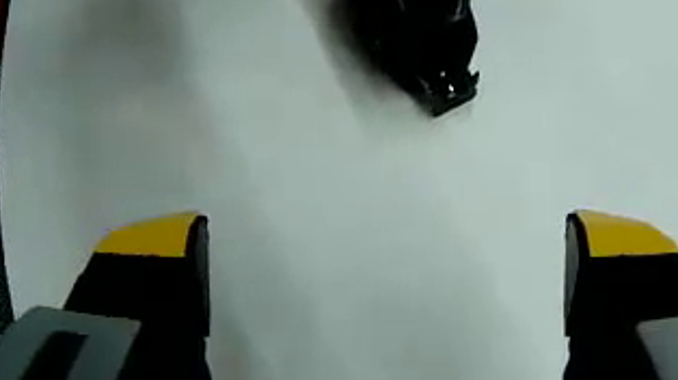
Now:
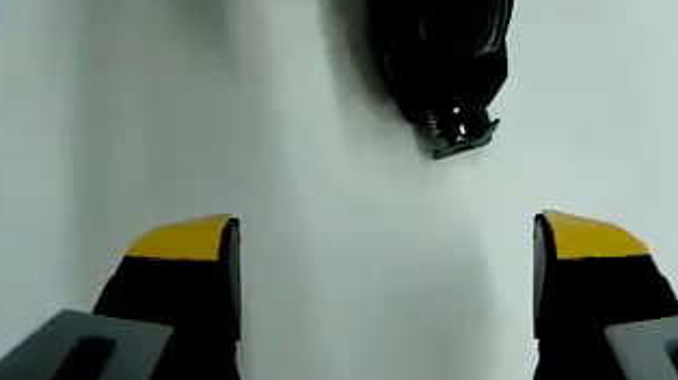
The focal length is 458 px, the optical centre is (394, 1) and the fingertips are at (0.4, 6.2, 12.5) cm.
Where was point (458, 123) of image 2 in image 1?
[446, 84]
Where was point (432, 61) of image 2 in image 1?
[414, 36]
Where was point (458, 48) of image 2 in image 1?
[433, 21]
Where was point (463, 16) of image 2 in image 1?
out of view
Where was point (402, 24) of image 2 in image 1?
[384, 11]
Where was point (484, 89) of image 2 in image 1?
[462, 52]
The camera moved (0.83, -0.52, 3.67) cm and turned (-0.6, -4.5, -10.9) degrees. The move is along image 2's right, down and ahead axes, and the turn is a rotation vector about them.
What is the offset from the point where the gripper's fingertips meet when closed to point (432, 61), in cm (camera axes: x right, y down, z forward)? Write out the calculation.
Match in image 1: (414, 36)
Lens distortion: small
With the camera's turn undone = (414, 36) rotated by (0.6, 4.5, 10.9) degrees = (443, 38)
Disparity in y = 38 − 61 = -23 px
Pixels from centre = 38 − 1 = 37 px
Depth = (focal length × move down − pixels from centre × move ahead) / disparity = (458 × (-0.52) − 37 × 3.67) / (-23) = (-238.16 − 135.79) / (-23) = -373.95 / (-23) = 16.3 cm
Right of the camera = (x − centre x) × depth / focal length = (432 − 394) × 16.3 / 458 = 1.4 cm
Down from the camera = (y − centre y) × depth / focal length = (61 − 1) × 16.3 / 458 = 2.1 cm
Offset = (right, down, depth) − fingertips = (1.4, 2.1, 16.3) − (0.4, 6.2, 12.5) = (1.0, -4.1, 3.8) cm
Would closing now pinch that exact spot? no
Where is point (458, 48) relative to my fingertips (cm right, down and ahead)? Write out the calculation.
Match in image 1: (433, 21)
Lens distortion: small
With the camera's turn undone = (433, 21) rotated by (0.6, 4.5, 10.9) degrees = (465, 27)
Disparity in y = 27 − 48 = -21 px
Pixels from centre = 27 − 1 = 26 px
Depth = (focal length × move down − pixels from centre × move ahead) / disparity = (458 × (-0.52) − 26 × 3.67) / (-21) = (-238.16 − 95.42) / (-21) = -333.58 / (-21) = 15.9 cm
Right of the camera = (x − centre x) × depth / focal length = (458 − 394) × 15.9 / 458 = 2.2 cm
Down from the camera = (y − centre y) × depth / focal length = (48 − 1) × 15.9 / 458 = 1.6 cm
Offset = (right, down, depth) − fingertips = (2.2, 1.6, 15.9) − (0.4, 6.2, 12.5) = (1.8, -4.6, 3.4) cm
Would closing now pinch that exact spot? no
